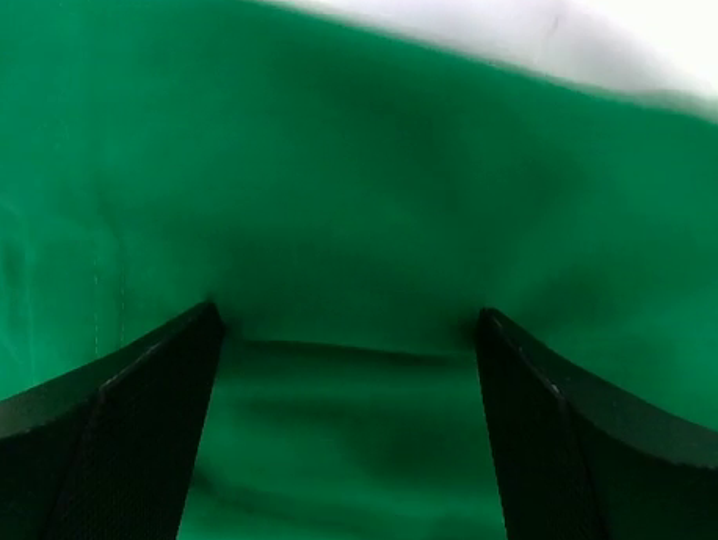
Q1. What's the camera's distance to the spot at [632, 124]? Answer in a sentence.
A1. It's about 126 millimeters away.

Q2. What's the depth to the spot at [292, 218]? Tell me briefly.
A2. Approximately 137 millimeters.

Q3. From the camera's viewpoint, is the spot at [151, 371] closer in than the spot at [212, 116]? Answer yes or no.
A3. Yes

